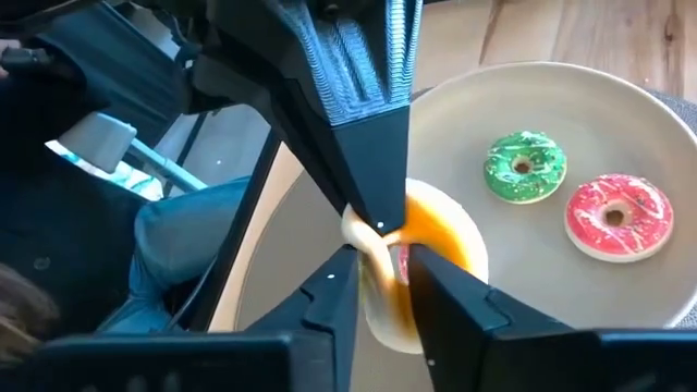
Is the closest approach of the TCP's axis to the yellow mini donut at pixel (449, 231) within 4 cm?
yep

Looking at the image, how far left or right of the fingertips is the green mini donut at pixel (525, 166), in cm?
Roughly 10.3 cm right.

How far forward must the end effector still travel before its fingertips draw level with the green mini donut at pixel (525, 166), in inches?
5.1 in ahead.

